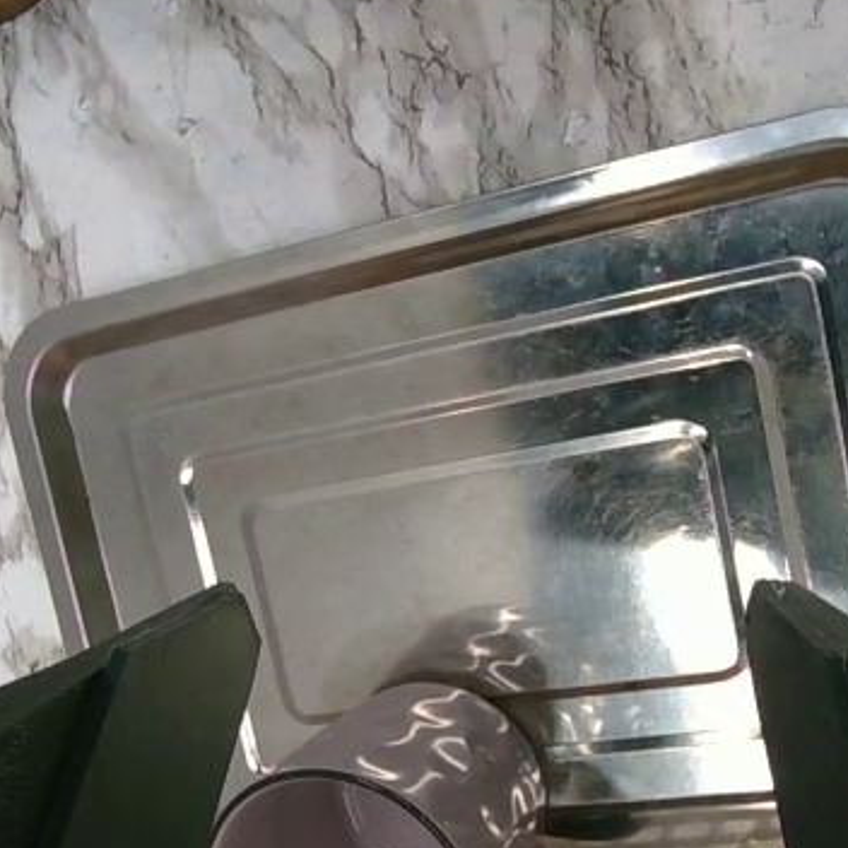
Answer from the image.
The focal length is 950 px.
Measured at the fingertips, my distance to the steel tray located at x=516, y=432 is 181 mm.
